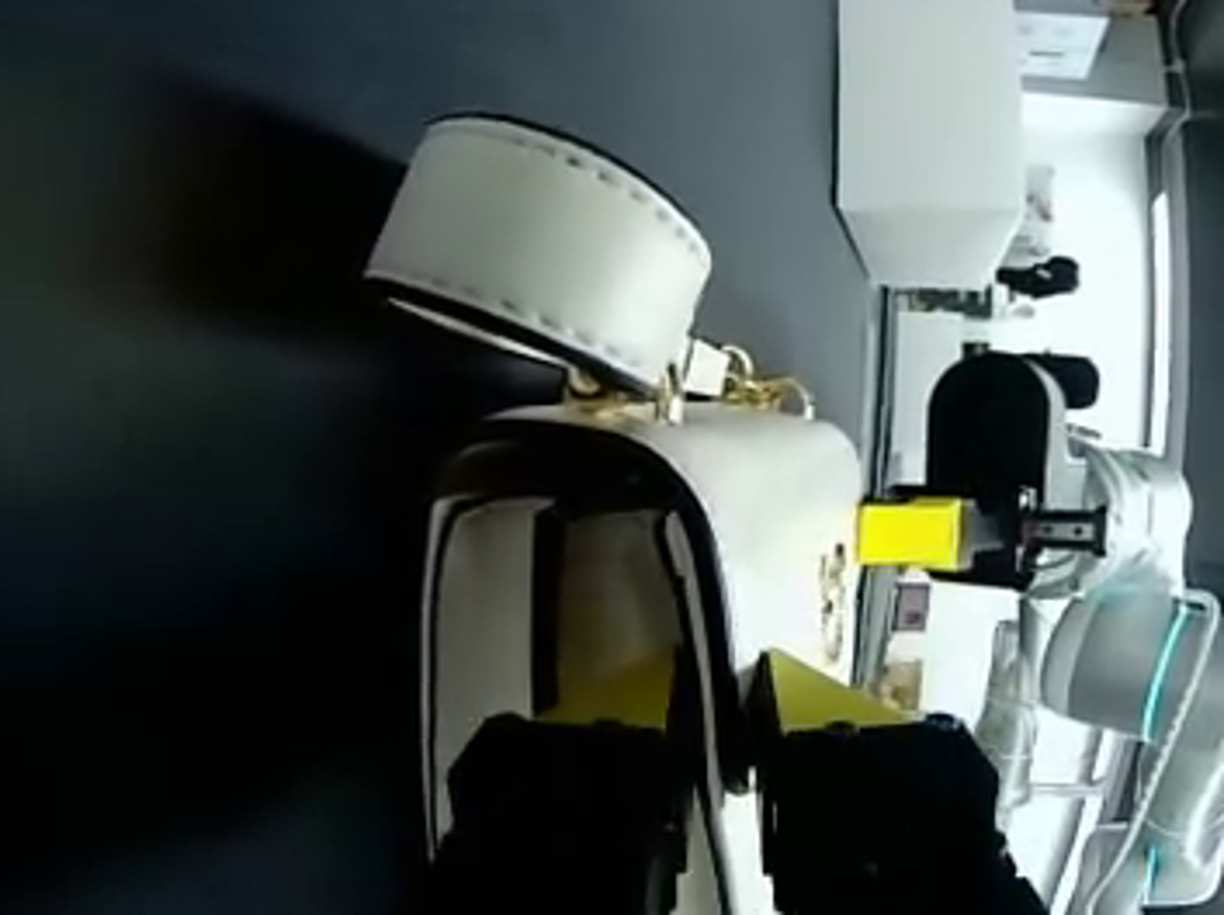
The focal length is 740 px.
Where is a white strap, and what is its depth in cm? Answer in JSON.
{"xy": [542, 251], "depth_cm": 8.1}
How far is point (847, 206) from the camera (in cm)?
55.0
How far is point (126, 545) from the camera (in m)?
0.06
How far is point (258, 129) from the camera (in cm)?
7.8
